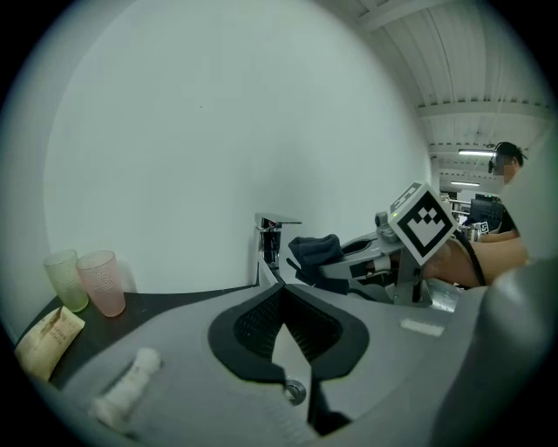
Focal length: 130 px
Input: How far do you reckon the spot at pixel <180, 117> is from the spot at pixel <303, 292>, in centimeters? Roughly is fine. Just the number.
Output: 33
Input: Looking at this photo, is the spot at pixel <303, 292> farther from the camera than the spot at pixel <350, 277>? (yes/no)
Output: No
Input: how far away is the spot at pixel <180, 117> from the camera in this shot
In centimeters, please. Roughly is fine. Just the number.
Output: 17
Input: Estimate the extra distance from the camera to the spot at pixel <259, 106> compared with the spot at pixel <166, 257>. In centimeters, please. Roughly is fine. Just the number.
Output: 3
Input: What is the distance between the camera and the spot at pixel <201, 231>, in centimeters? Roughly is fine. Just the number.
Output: 23
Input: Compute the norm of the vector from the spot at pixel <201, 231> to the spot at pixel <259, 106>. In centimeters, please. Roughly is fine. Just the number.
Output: 30
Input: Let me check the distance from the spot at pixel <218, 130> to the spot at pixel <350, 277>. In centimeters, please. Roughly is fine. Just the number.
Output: 34
